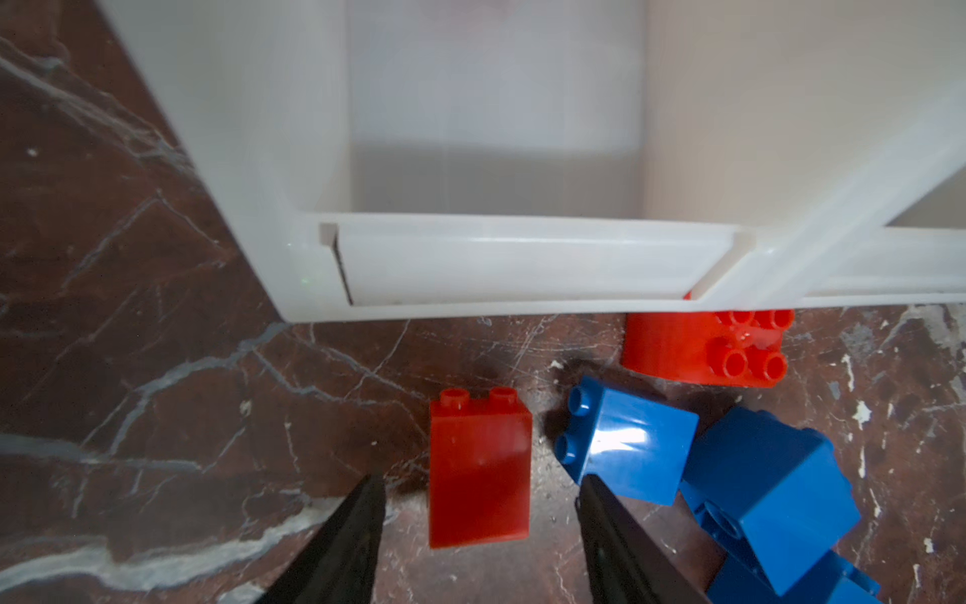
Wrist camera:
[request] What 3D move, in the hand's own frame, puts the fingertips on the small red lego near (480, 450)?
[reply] 0.0 inches right, 0.1 inches up, 0.5 inches forward
